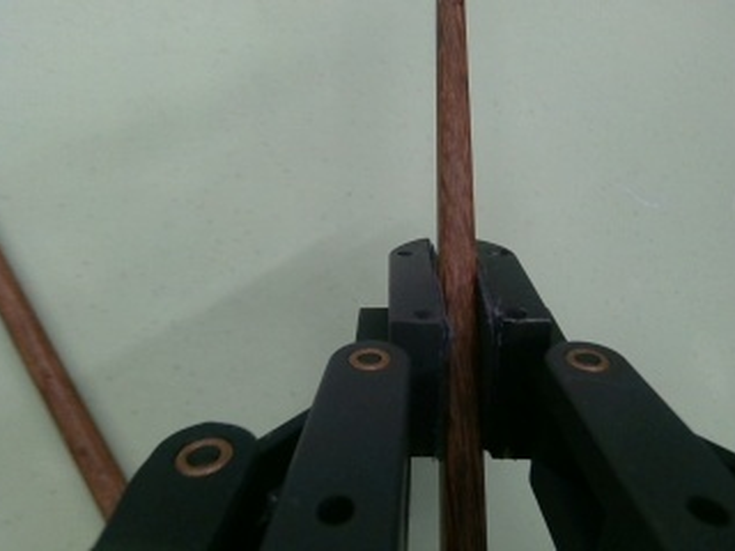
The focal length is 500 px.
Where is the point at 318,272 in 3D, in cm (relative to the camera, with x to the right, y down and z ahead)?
(-1.2, -0.1, 13.0)

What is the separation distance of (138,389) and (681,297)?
0.509 ft

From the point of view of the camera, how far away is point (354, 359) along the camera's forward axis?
0.073 meters

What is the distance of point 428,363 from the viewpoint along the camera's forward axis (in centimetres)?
7.7

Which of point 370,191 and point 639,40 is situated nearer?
point 370,191

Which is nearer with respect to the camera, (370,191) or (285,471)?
(285,471)

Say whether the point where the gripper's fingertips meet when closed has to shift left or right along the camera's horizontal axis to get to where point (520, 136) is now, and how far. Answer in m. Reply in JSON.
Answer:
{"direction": "right", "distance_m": 0.033}

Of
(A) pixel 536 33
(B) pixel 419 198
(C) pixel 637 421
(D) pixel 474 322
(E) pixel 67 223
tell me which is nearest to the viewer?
(C) pixel 637 421

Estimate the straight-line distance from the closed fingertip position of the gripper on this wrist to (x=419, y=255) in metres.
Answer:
0.018

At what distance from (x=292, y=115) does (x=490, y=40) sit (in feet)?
0.261

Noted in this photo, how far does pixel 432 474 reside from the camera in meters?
0.103

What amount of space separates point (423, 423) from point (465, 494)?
0.043 ft

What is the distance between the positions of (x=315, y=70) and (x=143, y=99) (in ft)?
0.162

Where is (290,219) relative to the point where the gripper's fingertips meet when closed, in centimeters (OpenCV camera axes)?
(-3.7, -1.7, 2.3)

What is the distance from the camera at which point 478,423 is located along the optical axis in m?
0.082

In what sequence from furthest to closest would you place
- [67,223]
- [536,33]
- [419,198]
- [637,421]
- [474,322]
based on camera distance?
[536,33] > [419,198] > [67,223] > [474,322] > [637,421]

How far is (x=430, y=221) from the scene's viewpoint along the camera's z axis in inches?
5.59

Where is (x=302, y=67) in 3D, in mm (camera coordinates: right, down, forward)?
(-19, -63, 151)

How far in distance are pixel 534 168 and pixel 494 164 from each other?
14 mm

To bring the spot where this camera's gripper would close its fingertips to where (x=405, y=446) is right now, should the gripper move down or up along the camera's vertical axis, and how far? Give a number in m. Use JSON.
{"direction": "down", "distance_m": 0.018}

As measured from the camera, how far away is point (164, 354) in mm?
116

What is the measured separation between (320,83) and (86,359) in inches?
3.83

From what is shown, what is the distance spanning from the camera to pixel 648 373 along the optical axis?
0.140 meters

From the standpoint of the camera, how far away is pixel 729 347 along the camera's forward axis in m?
0.149

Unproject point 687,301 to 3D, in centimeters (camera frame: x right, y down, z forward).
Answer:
(10.2, 0.8, 15.1)

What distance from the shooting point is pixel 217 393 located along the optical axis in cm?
11.5

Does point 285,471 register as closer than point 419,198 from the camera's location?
Yes
